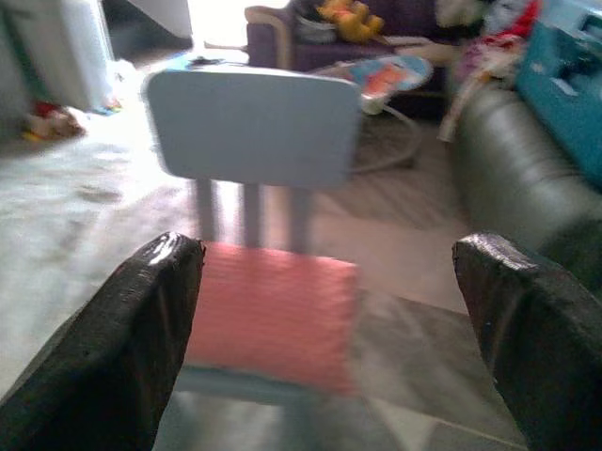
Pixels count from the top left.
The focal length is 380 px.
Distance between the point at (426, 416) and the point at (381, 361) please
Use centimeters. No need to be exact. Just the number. 15
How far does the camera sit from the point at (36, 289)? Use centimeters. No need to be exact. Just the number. 109
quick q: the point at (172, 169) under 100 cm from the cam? Yep
